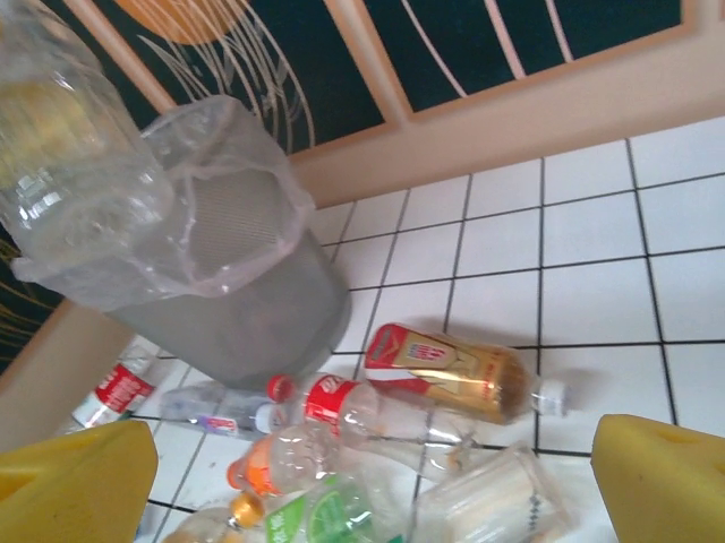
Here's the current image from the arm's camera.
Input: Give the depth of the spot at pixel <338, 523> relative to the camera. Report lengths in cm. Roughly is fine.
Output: About 35 centimetres from the camera.
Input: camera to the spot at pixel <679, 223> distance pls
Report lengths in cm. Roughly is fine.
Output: Roughly 44 centimetres.
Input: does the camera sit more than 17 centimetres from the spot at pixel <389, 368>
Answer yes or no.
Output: yes
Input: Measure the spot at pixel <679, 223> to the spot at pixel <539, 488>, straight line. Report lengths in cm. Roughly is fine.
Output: Around 30 centimetres, point to point.
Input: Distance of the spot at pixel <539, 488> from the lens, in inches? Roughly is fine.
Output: Around 14 inches.
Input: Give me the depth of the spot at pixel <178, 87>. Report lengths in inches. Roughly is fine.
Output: Estimated at 27 inches.
